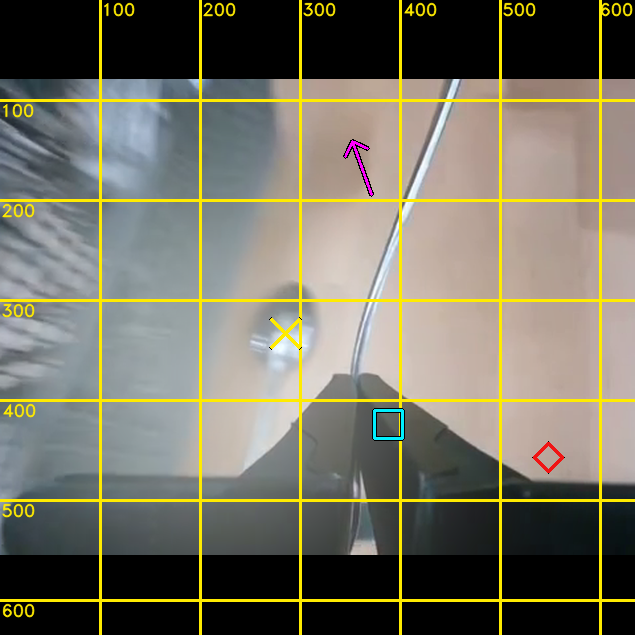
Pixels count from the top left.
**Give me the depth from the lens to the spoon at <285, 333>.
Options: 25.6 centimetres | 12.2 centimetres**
25.6 centimetres

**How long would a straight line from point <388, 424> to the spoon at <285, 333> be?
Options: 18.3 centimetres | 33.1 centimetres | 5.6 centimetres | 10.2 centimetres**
18.3 centimetres

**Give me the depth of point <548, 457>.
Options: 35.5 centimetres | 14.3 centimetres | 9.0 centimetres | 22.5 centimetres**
22.5 centimetres

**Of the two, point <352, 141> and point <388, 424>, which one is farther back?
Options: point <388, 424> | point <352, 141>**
point <352, 141>

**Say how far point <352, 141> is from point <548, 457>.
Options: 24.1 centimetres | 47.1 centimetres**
24.1 centimetres

